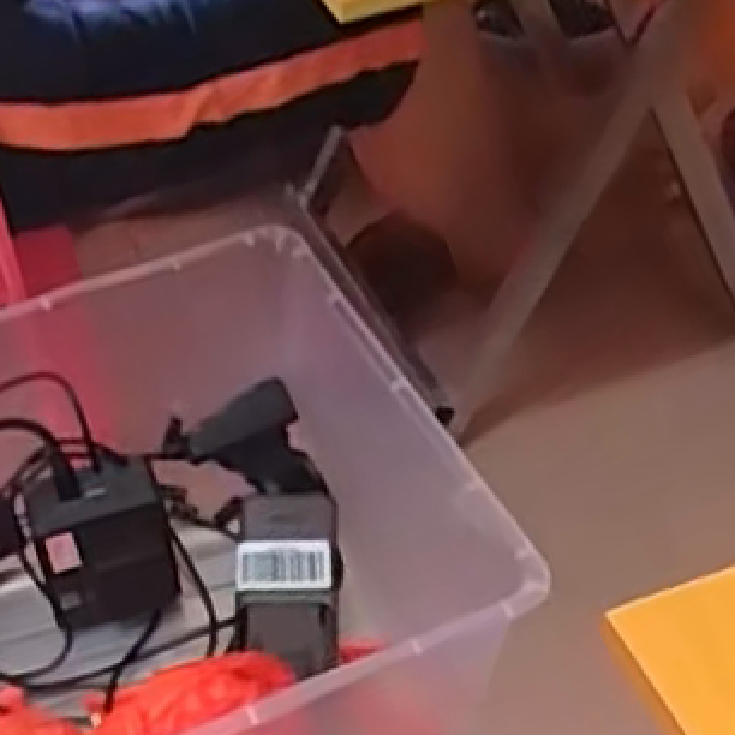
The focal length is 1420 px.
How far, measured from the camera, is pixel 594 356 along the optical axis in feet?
4.48

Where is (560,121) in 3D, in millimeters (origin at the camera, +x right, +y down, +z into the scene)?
(178, -227, 1309)

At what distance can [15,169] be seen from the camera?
82.4 centimetres

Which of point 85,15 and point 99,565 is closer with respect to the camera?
point 99,565

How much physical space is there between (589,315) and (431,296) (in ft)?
0.62

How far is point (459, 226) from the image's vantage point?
4.629ft

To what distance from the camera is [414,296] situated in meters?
1.48

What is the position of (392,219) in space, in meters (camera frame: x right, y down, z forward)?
(0.025, -0.146, 1.400)

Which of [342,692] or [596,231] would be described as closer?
[342,692]

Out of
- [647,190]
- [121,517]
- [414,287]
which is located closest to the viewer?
[121,517]

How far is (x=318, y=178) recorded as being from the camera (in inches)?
52.41

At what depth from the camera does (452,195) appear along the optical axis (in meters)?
1.38

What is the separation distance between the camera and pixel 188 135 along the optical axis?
859 millimetres

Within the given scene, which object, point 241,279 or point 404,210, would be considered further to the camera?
point 404,210

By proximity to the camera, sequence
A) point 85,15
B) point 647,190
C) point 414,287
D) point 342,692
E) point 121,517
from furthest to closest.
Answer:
point 414,287
point 647,190
point 85,15
point 121,517
point 342,692

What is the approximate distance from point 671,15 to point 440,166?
0.37m

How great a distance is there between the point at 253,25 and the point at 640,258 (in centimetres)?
53.5

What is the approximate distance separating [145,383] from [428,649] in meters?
0.30

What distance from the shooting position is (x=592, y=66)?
1.28 meters

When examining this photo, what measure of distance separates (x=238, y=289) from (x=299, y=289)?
0.04 m

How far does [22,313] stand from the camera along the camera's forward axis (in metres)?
0.79

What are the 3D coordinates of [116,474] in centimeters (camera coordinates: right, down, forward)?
(-13.8, 5.9, 77.6)

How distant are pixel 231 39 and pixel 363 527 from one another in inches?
13.14
